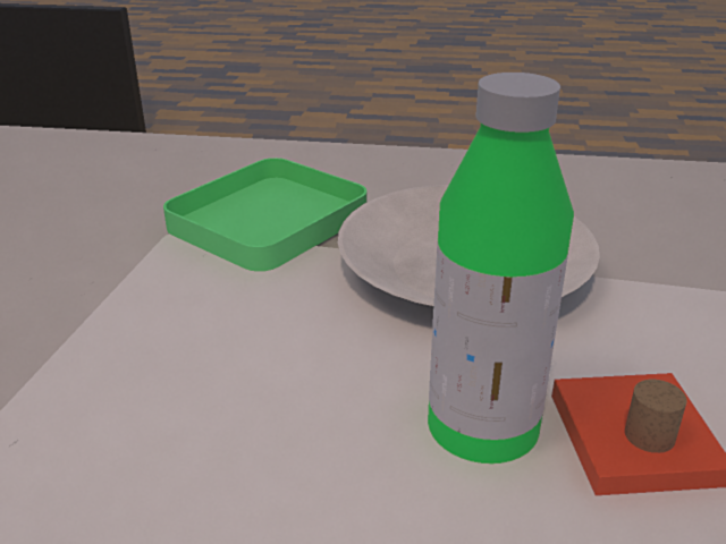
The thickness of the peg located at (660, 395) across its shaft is 22 mm.
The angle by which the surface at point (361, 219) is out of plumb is 58°.
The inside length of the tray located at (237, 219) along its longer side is 114 mm.
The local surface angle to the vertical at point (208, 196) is 1°.
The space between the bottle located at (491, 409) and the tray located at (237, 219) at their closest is 159 mm.
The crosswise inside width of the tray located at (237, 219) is 101 mm.
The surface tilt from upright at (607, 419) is 90°.
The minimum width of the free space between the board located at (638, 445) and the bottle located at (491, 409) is 12 mm.
